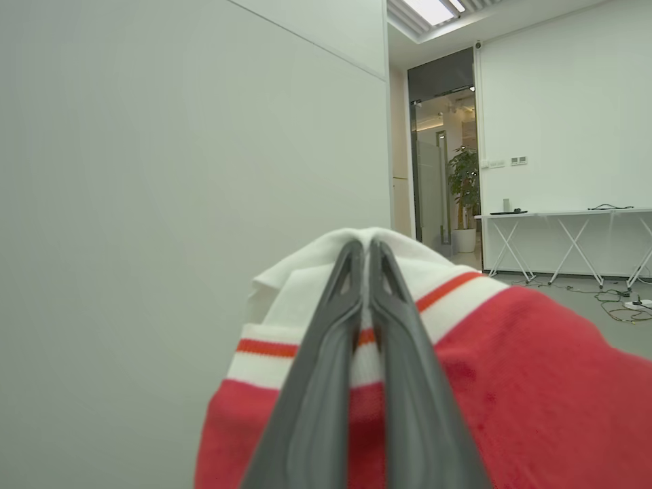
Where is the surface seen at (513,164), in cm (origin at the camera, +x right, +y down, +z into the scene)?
(177.7, -76.4, 296.1)

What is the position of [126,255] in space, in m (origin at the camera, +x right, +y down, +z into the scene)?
(-0.305, 0.017, 0.535)

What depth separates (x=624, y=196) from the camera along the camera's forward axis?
2.500 m

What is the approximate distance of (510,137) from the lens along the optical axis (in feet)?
9.565

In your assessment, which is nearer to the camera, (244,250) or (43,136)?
(43,136)

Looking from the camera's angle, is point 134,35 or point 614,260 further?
point 614,260

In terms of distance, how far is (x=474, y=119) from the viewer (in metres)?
3.151

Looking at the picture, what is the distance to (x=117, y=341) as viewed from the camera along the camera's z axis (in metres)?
0.534

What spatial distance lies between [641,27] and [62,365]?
3.734 meters

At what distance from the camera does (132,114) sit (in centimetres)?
52.1

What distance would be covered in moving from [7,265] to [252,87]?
481mm

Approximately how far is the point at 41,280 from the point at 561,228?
11.848 feet

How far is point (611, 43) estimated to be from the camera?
2.299 meters

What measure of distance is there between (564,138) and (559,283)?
1400 mm

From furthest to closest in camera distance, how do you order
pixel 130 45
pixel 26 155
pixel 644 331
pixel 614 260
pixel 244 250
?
pixel 614 260 > pixel 644 331 > pixel 244 250 > pixel 130 45 > pixel 26 155

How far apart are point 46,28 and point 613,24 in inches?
138.51

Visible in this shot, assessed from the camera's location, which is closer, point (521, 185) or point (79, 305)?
point (79, 305)

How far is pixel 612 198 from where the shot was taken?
8.385 feet

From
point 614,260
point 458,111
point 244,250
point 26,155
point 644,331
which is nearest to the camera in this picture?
point 26,155

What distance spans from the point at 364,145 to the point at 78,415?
0.819m

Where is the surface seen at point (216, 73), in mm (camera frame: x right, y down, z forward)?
(-197, -312, 608)

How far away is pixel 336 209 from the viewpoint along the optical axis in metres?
0.853

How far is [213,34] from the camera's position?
59.5 centimetres
